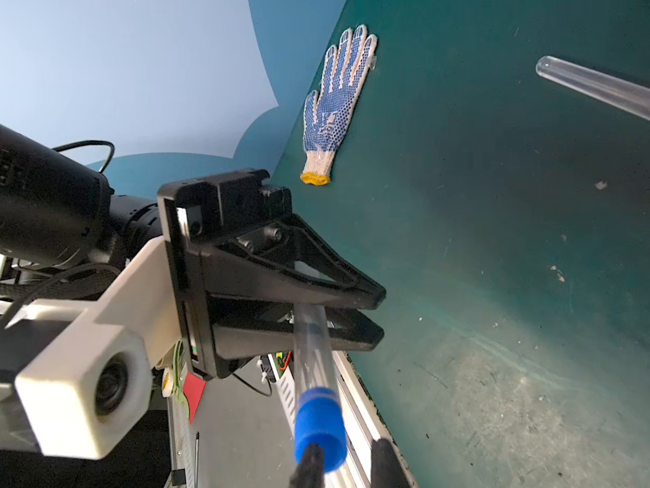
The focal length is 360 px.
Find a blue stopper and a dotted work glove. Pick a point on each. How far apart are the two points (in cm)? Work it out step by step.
Blue stopper: at (319, 427), depth ~ 9.8 cm
Dotted work glove: at (329, 106), depth ~ 53.3 cm
Offset in the image plane ~ 26.1 cm
Depth offset = 53.3 - 9.8 = 43.5 cm
Distance = sqrt(offset in the image plane**2 + depth offset**2) = sqrt(26.1**2 + 43.5**2) = 50.7 cm
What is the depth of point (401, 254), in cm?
36.8
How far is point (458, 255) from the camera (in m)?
0.315
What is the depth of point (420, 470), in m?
0.305
